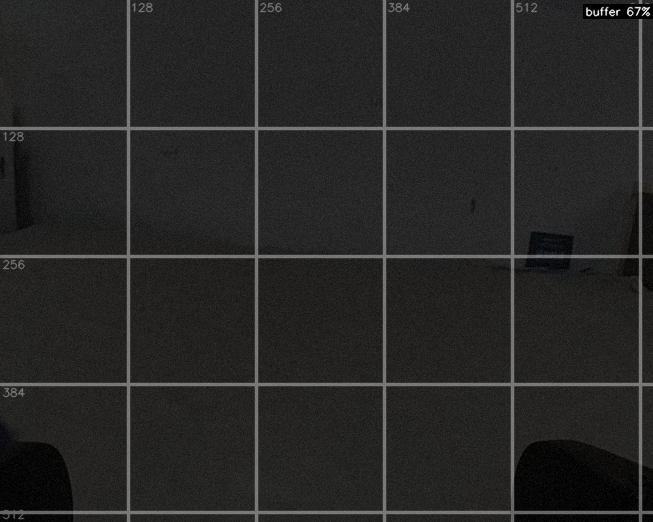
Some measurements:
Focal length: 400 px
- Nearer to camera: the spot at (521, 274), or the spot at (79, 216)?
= spot at (521, 274)
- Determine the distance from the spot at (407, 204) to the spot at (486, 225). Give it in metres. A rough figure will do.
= 0.3
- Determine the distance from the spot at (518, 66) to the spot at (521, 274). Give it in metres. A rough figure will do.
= 0.6
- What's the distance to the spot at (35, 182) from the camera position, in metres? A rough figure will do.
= 1.2
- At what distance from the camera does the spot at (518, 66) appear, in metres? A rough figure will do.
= 1.1
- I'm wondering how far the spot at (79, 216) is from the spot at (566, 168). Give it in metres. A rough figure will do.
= 1.7
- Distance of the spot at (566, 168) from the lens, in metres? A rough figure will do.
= 1.2
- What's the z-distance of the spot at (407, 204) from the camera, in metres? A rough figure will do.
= 1.2
